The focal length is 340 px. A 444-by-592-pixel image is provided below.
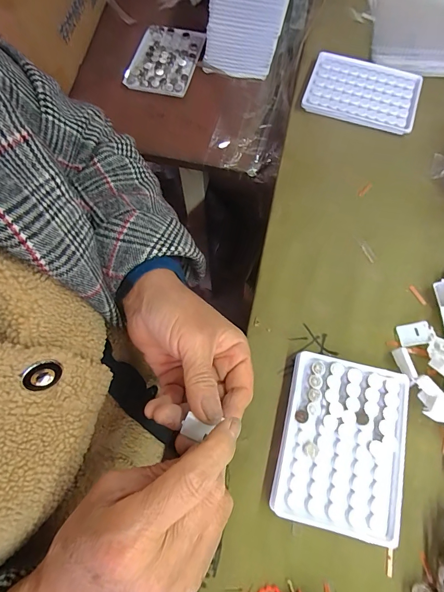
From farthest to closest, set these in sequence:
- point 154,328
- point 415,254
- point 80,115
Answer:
point 415,254 > point 80,115 > point 154,328

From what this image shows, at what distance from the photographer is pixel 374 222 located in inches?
14.21

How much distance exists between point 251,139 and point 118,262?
0.937 ft

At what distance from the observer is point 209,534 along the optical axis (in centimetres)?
18.4

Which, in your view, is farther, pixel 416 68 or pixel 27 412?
pixel 416 68

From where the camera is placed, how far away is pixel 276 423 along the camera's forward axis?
0.988 ft

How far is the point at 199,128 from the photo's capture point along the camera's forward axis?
0.468m

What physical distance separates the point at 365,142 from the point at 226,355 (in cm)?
31.3

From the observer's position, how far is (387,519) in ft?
0.861

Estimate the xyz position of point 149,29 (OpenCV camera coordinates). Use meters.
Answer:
(-0.109, -0.401, 0.513)

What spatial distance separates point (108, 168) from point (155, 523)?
0.976ft

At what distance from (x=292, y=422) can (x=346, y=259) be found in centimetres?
17.2

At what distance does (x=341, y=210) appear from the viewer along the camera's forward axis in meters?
0.368

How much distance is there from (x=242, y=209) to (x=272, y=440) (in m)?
0.787

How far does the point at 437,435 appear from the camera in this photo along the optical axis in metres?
0.294

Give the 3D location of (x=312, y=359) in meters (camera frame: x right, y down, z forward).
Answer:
(0.081, 0.056, 0.301)

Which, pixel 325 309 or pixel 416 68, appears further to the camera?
pixel 416 68

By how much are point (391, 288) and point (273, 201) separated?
15.3 centimetres

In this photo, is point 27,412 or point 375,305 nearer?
point 27,412

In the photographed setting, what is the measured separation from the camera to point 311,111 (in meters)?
0.412

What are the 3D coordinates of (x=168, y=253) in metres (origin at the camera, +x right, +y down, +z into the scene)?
(-0.044, -0.036, 0.281)

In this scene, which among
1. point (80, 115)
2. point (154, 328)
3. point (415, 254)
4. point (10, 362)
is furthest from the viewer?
point (415, 254)

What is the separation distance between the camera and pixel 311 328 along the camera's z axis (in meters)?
0.326
